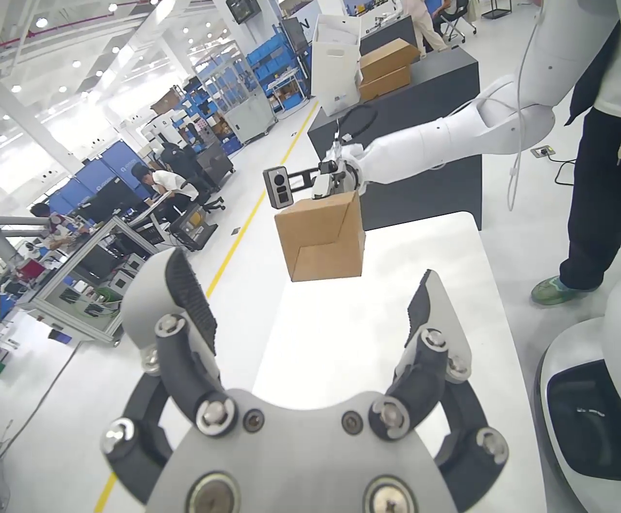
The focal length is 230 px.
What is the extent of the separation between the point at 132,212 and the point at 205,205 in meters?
1.05

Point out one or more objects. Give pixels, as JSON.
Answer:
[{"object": "carton", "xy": [322, 240]}]

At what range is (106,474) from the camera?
1437mm

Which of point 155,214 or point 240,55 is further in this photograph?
point 240,55

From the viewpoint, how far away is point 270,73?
245.48 inches

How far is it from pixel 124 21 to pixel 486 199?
9.62 m

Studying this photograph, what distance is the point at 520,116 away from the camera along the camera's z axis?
0.36 m

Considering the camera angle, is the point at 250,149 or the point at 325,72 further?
the point at 250,149

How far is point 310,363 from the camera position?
23.57 inches

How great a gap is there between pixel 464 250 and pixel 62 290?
332.8 centimetres

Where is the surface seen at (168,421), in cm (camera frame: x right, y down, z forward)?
(-92.3, 111.3, 152.0)

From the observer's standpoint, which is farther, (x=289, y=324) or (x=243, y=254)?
(x=243, y=254)

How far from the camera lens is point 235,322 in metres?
1.84

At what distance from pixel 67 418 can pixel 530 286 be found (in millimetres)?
3861

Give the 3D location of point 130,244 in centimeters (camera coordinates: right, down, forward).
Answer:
(-229.0, -20.4, 299.9)

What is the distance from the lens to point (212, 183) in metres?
4.23

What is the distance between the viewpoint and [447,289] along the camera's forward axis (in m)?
0.55

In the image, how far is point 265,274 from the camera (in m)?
2.06
